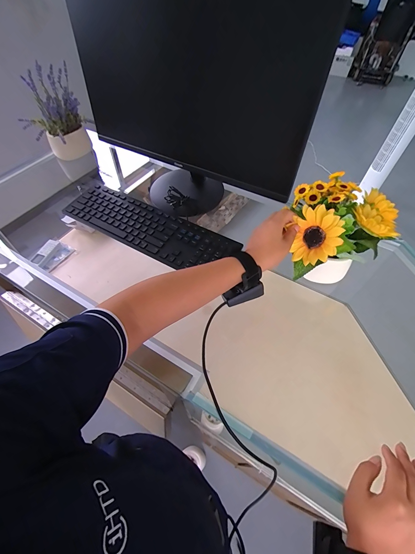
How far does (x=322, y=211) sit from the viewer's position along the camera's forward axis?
1.386 feet

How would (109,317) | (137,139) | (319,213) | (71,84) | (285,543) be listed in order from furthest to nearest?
(137,139), (285,543), (71,84), (319,213), (109,317)

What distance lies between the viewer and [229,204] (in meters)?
2.01

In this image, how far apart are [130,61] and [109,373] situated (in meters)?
1.04

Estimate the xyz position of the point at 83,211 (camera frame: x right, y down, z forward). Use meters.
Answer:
(-0.311, -0.164, 0.645)

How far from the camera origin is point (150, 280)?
1.183ft

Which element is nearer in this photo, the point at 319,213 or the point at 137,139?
the point at 319,213

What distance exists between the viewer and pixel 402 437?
0.62m

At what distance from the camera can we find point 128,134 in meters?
1.15

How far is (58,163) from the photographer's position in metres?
0.87

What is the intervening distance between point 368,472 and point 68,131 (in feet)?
3.49

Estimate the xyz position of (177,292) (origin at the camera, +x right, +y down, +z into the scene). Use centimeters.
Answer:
(-4.2, 2.2, 35.7)

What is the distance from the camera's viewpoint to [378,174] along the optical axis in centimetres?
197.4

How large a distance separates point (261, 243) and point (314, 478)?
0.34 metres

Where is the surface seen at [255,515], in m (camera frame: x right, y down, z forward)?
(0.188, 0.927, 1.000)

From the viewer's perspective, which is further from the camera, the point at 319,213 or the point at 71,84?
the point at 71,84

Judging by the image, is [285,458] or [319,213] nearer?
[285,458]

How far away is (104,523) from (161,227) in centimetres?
51.6

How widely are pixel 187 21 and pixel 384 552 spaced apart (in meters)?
1.41

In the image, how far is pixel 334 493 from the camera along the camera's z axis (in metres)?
0.34

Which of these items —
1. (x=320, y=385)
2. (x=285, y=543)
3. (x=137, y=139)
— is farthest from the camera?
(x=137, y=139)

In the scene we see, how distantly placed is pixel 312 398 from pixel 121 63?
3.789ft

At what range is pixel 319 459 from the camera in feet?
1.86
